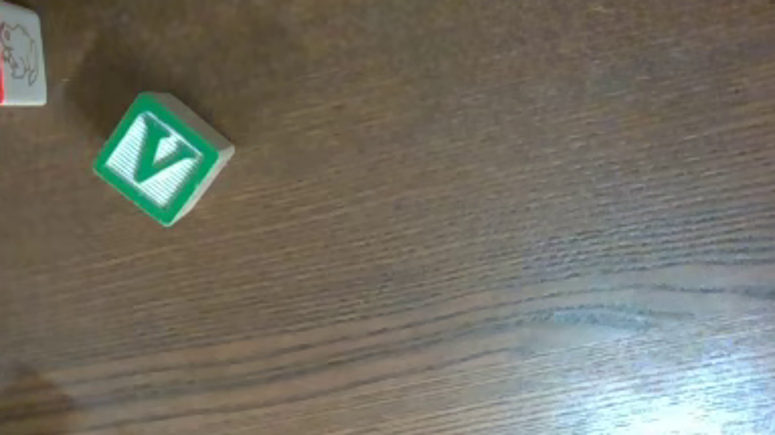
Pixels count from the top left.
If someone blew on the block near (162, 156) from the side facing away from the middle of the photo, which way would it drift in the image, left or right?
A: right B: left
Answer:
A: right
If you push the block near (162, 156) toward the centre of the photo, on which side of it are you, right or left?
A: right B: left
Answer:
B: left
